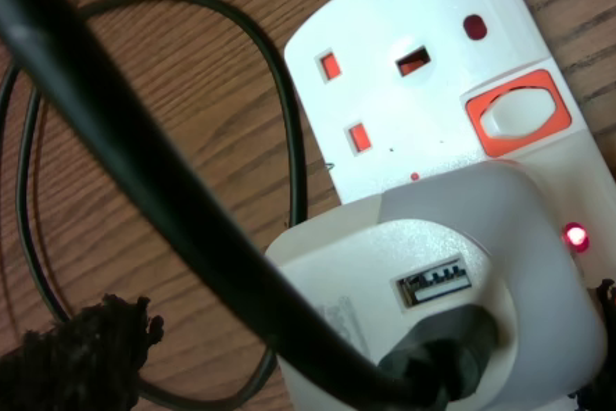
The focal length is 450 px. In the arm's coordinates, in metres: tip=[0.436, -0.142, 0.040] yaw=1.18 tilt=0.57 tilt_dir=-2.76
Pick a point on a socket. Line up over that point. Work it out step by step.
Socket: at (411, 24)
Spot straight below the gripper: (365, 324)
Error right in the picture ≈ 0.001 m
Error up in the picture ≈ 0.069 m
Picture right, in the arm's axes = (cos(yaw), sin(yaw)) = (cos(1.18), sin(1.18)) = (0.381, 0.925)
Picture up, in the arm's axes = (-sin(yaw), cos(yaw)) = (-0.925, 0.381)
Move = error right * picture right + error up * picture up = 0.001 * (0.381, 0.925) + 0.069 * (-0.925, 0.381) = (-0.063, 0.027) m
Target = tip + move = (0.436, -0.142) + (-0.063, 0.027) = (0.373, -0.115) m
Distance to move = sqrt((-0.063)^2 + 0.027^2) = 0.069 m
Lined up before moving (within 0.02 m)? 0.069 >= 0.02, so no
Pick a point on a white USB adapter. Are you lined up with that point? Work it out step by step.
White USB adapter: at (440, 245)
Spot straight below the gripper: (365, 324)
Error right in the picture ≈ 0.018 m
Error up in the picture ≈ 0.020 m
Picture right, in the arm's axes = (cos(yaw), sin(yaw)) = (cos(1.18), sin(1.18)) = (0.381, 0.925)
Picture up, in the arm's axes = (-sin(yaw), cos(yaw)) = (-0.925, 0.381)
Move = error right * picture right + error up * picture up = 0.018 * (0.381, 0.925) + 0.020 * (-0.925, 0.381) = (-0.012, 0.024) m
Target = tip + move = (0.436, -0.142) + (-0.012, 0.024) = (0.424, -0.118) m
Distance to move = sqrt((-0.012)^2 + 0.024^2) = 0.027 m
Lined up (within 0.02 m)? 0.027 >= 0.02, so no
